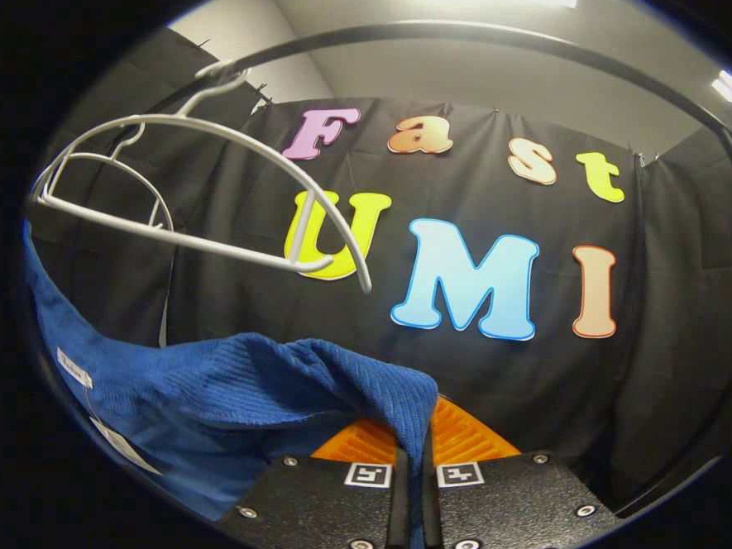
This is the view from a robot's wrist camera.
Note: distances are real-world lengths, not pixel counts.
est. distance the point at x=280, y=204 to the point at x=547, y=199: 846 millimeters
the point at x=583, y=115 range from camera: 1192 millimeters
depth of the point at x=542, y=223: 599 millimeters
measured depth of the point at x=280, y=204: 829 millimeters
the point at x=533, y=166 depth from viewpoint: 668 millimeters
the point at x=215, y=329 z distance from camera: 727 millimeters
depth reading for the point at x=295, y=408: 131 millimeters
